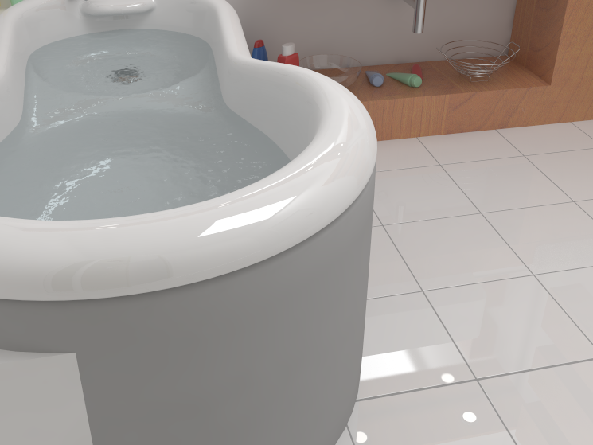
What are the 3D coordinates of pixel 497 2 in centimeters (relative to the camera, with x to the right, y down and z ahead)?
(83, -91, 289)

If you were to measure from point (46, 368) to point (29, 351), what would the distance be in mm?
35

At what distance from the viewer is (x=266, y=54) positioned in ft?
8.68

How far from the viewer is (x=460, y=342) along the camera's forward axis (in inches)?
69.3

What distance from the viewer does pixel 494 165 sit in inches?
99.9

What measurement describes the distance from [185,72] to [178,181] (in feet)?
2.22

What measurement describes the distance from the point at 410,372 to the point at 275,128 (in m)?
0.66

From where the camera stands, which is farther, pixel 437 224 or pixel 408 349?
pixel 437 224

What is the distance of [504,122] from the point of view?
2.78 metres

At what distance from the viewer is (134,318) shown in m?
1.01

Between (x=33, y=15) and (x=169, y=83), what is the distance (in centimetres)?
58

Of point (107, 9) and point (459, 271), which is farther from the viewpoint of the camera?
point (107, 9)

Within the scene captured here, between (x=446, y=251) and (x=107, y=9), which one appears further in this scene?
(x=107, y=9)

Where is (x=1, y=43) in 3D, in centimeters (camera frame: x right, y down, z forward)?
(-81, -49, 191)

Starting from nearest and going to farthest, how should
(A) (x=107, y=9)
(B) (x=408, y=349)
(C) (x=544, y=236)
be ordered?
(B) (x=408, y=349)
(C) (x=544, y=236)
(A) (x=107, y=9)

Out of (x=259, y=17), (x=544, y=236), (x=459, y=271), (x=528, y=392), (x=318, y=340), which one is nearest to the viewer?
(x=318, y=340)

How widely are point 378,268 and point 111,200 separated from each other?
33.0 inches

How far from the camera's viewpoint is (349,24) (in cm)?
279

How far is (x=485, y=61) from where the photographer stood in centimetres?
295

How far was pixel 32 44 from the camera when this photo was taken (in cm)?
223

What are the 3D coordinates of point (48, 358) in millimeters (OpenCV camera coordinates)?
(-355, 194, 1021)

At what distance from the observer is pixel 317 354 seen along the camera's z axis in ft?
4.17

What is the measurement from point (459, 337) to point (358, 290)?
531 millimetres
